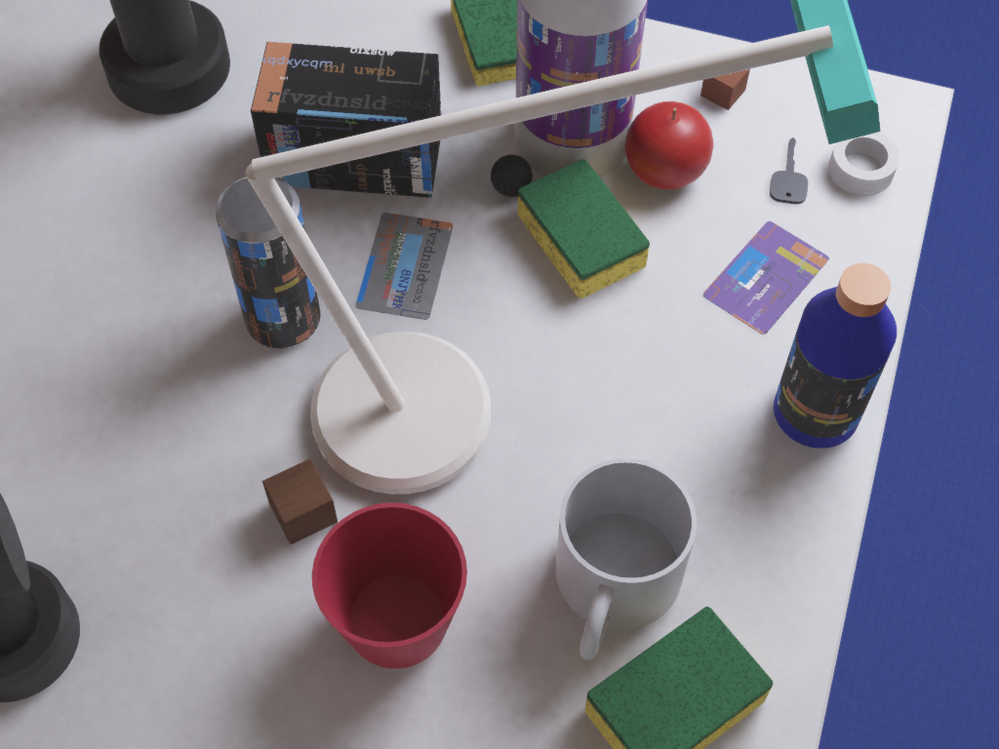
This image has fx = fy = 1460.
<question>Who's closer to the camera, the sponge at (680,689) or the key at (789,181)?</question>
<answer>the sponge</answer>
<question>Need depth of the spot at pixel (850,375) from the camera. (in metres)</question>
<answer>0.897 metres</answer>
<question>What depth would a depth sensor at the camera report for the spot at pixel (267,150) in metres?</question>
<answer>1.055 metres</answer>
